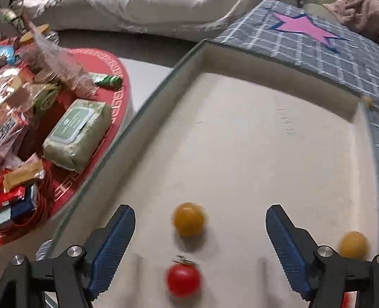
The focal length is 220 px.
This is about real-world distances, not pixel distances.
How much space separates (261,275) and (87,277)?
11.0cm

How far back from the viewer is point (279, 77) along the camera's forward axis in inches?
8.95

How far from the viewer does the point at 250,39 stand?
1.022 feet

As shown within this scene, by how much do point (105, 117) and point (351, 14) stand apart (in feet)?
3.275

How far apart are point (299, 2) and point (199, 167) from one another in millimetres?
1112

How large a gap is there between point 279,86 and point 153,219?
201 millimetres

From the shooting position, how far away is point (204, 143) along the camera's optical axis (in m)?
0.186

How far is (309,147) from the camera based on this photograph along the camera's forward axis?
18.4 centimetres

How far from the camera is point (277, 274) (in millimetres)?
122

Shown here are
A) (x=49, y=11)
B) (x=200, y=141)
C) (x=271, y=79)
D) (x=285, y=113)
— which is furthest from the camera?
(x=49, y=11)

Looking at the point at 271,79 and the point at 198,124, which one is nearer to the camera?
the point at 198,124

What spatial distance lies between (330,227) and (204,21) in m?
1.075

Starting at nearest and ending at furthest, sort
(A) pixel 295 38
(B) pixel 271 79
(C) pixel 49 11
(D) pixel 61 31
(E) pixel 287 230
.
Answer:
(E) pixel 287 230
(B) pixel 271 79
(A) pixel 295 38
(C) pixel 49 11
(D) pixel 61 31

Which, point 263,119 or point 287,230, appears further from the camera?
point 263,119

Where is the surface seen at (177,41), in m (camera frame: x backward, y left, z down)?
(-1.252, 0.085, -0.719)

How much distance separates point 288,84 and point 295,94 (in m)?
0.015

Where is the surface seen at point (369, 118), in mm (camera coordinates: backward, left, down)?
(-170, -191, -37)

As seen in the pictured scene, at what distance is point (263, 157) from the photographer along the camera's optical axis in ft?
0.581

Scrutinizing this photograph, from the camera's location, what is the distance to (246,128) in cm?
19.6

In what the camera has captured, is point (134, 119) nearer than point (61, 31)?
Yes

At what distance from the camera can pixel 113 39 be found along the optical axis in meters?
1.344

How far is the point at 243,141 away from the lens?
187 mm

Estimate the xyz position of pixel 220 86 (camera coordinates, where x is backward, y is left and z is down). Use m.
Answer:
(-0.230, -0.034, -0.074)
